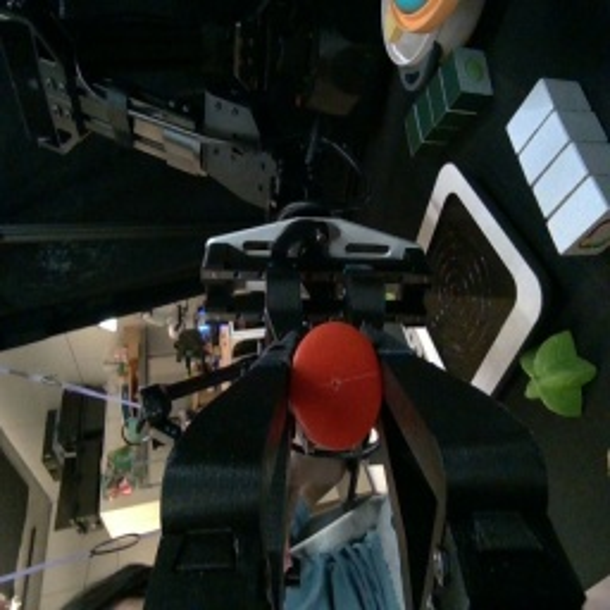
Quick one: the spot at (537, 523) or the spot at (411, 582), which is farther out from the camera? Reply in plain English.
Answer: It's the spot at (411, 582).
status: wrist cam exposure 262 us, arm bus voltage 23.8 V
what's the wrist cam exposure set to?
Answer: The wrist cam exposure is 262 us.
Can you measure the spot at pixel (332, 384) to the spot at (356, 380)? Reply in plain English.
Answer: Somewhere around 0.007 m.
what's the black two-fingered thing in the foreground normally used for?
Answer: It's a gripper, used for grasping and holding objects.
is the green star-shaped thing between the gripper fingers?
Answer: No, the green star-shaped item is lying on the dark surface off to the right.
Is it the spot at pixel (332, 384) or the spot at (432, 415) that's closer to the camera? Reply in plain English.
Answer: The spot at (432, 415) is closest.
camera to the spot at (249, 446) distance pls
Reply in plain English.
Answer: Approximately 0.078 m.
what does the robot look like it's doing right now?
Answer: It seems to be picking up or moving a round red object held between its gripper fingers.
